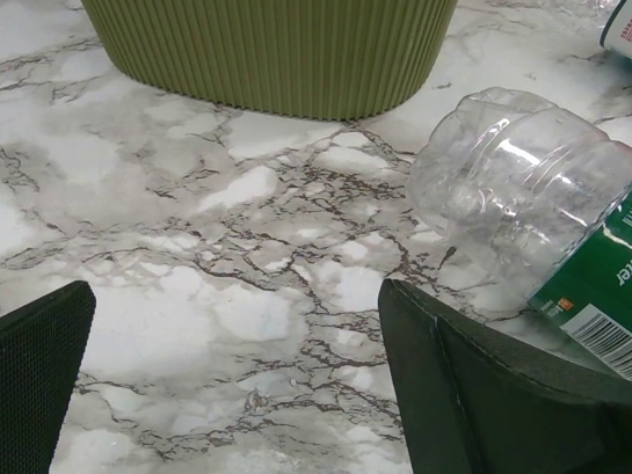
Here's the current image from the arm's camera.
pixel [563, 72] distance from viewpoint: 28.3 centimeters
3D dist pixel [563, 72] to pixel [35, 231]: 28.4 centimeters
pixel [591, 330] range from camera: 17.3 centimeters
